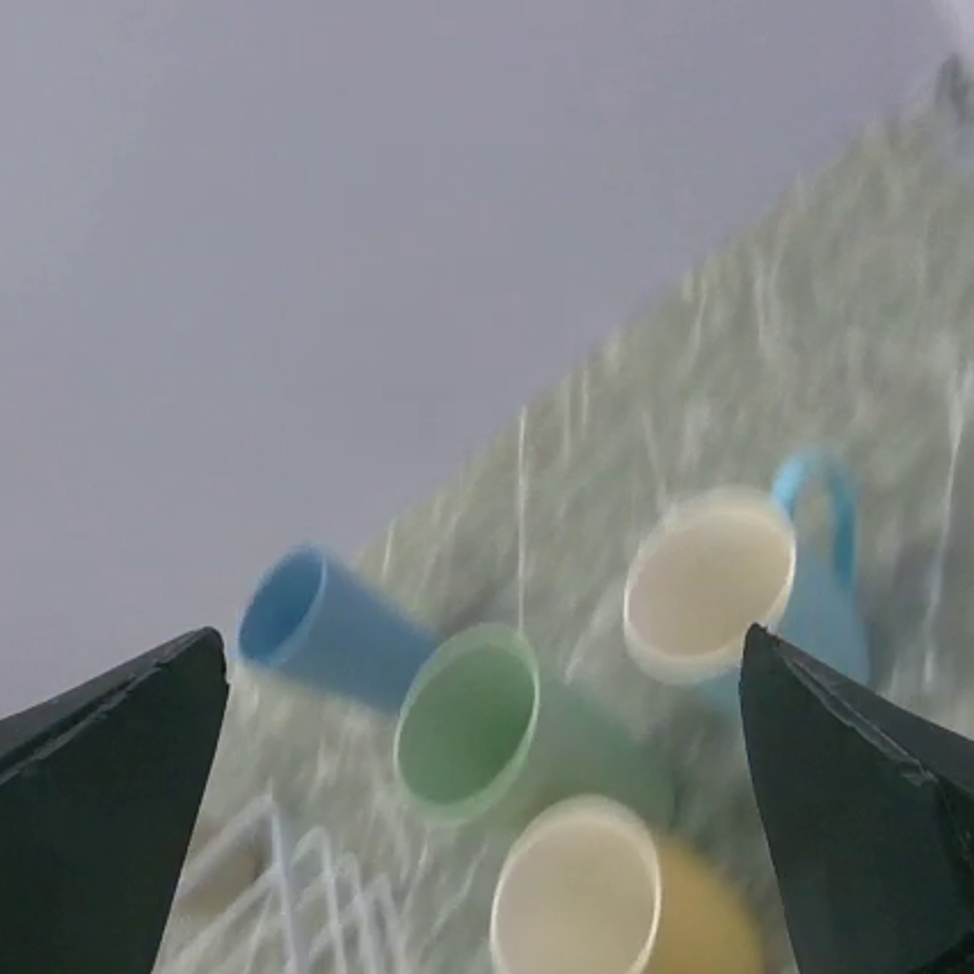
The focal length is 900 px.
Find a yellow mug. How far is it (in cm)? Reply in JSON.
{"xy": [620, 936], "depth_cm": 37.3}
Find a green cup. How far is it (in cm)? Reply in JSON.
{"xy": [533, 760], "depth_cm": 37.5}
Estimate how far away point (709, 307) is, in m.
0.623
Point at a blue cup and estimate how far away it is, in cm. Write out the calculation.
Location: (316, 627)
Endpoints: (305, 685), (366, 583)
Size in pixels = √((366 - 305)² + (685 - 583)²) = 119 px
Actual size ≈ 7.4 cm
Distance from the camera = focal length · actual size / size in pixels = 900 · 7.4 / 119 = 56.0 cm
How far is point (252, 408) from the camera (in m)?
0.682
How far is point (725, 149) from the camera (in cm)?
61.8
